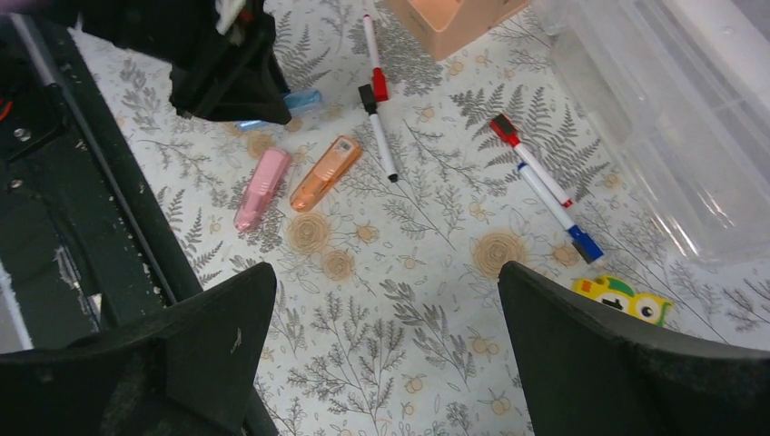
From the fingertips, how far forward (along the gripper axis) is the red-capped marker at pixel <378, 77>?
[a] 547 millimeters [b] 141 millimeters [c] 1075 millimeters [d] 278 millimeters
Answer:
d
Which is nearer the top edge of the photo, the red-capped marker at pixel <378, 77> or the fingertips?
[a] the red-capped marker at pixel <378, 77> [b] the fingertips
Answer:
a
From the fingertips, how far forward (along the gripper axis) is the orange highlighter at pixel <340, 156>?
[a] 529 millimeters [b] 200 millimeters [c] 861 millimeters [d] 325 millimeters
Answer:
b
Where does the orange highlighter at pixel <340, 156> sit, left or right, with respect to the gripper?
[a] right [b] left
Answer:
b
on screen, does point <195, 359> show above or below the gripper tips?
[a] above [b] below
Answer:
b
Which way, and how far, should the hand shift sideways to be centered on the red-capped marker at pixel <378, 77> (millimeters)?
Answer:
10 millimeters to the left
